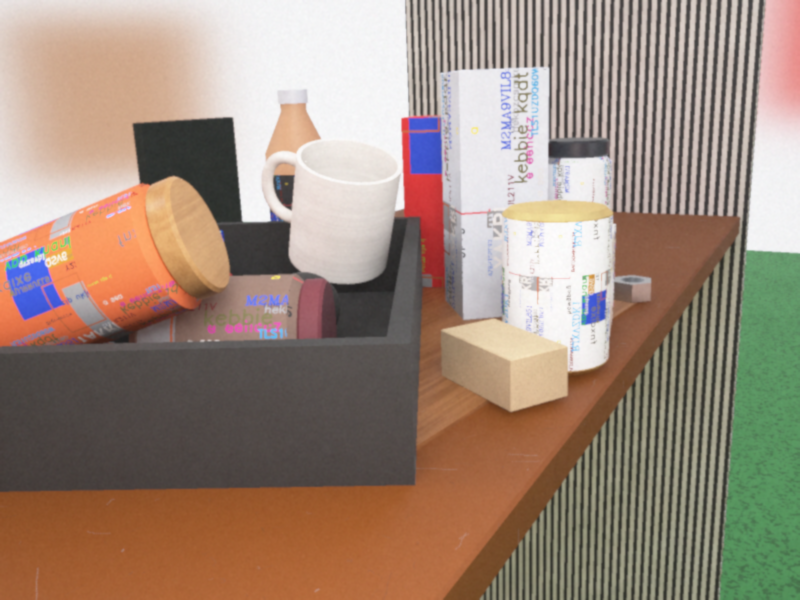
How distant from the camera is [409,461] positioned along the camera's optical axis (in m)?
0.387

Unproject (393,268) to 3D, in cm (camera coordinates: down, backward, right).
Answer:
(-3.1, -76.0, -0.6)

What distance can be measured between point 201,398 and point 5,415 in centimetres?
10.1

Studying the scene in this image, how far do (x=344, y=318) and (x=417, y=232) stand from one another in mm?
99

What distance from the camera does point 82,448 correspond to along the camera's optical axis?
0.392 m

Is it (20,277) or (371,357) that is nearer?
(371,357)

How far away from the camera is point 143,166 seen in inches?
136.18

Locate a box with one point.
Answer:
[505, 363]

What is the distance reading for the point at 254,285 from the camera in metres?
0.474

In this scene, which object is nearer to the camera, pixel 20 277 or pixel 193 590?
pixel 193 590

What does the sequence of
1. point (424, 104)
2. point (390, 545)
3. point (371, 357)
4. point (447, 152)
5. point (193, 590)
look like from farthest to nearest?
point (424, 104) > point (447, 152) > point (371, 357) > point (390, 545) > point (193, 590)

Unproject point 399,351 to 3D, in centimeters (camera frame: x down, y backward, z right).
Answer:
(2.5, -37.2, 0.0)

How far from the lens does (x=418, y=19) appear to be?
1303 millimetres

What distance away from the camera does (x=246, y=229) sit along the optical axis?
0.755 m

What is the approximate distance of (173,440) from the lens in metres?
0.389

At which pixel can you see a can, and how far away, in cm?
[560, 275], 50.1 cm

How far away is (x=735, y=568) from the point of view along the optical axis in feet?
5.297

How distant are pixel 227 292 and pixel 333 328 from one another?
79 mm

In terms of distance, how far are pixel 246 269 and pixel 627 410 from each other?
30.55 inches
